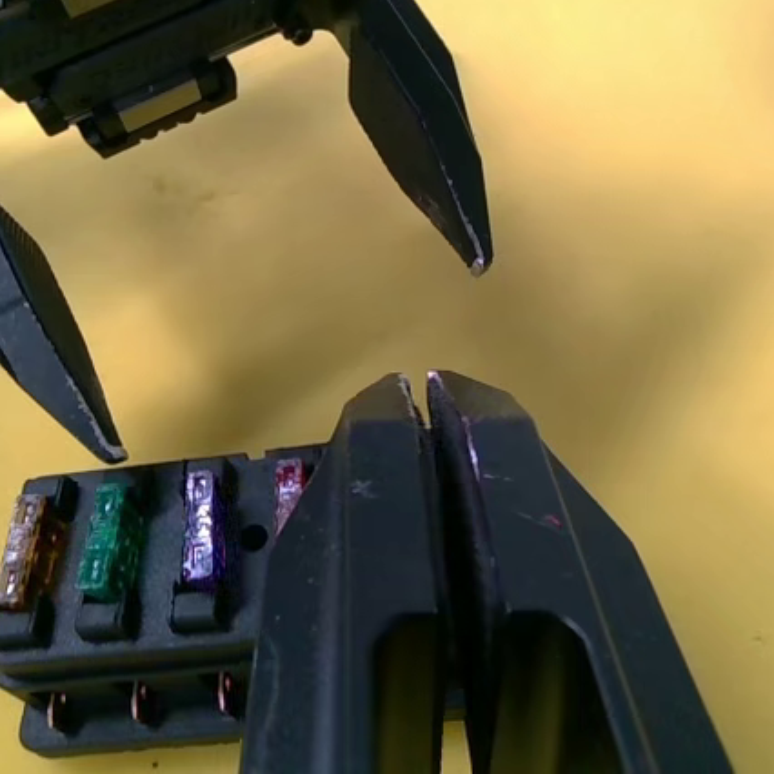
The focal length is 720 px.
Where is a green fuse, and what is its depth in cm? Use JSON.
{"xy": [111, 551], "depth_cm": 11.9}
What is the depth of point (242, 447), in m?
0.17
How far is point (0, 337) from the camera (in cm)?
11.3
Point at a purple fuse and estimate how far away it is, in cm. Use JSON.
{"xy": [204, 542], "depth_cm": 11.8}
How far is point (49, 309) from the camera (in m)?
0.12
